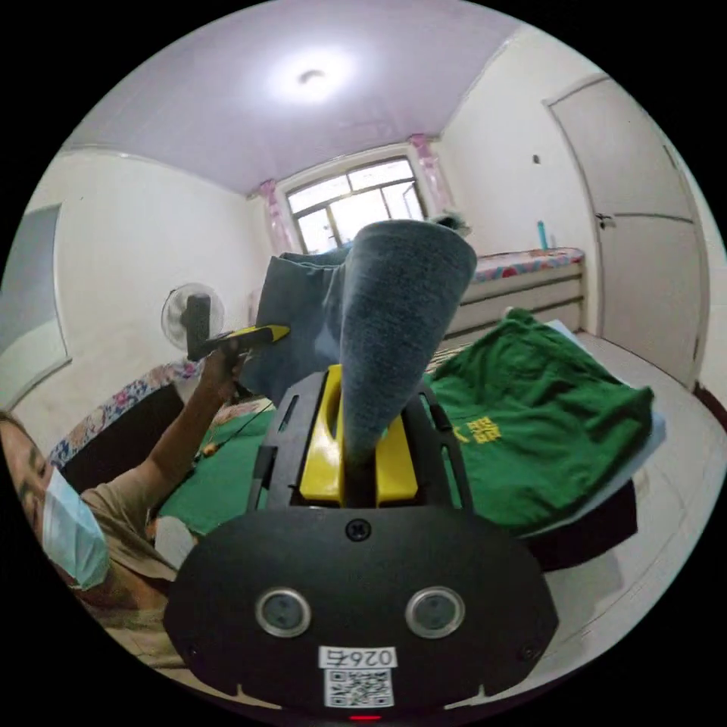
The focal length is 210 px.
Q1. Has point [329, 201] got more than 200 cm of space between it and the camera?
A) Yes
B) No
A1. A

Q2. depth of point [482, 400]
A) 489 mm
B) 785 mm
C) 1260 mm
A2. A

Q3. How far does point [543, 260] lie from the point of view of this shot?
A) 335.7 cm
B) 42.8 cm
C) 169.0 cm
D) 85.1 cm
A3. C

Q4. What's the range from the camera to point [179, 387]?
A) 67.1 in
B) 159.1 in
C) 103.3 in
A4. A

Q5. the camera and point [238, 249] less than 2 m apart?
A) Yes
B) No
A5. B

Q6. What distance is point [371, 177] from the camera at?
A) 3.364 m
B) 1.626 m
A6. A

